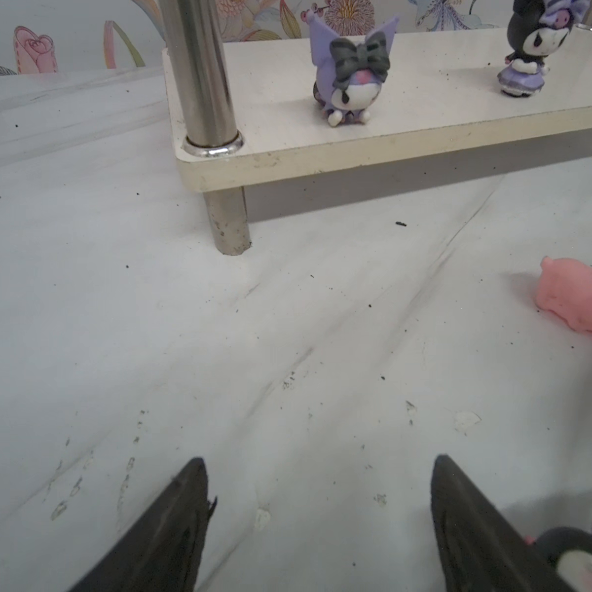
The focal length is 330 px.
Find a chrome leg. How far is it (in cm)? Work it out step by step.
Position in the image: (225, 202)
Endpoints: (210, 225), (246, 219)
Span in the image = √((246 − 210)² + (225 − 219)²) = 36 px
Real span ≈ 2.1 cm
Distance from the camera = focal length × real span / span in the image = 330 × 2.1 / 36 = 19.2 cm
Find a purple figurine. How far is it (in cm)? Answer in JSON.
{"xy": [353, 66], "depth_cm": 16.0}
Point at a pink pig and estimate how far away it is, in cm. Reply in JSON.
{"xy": [590, 297], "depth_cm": 17.2}
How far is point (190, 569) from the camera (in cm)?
8.2
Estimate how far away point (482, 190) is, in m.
0.276
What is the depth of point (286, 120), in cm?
19.4
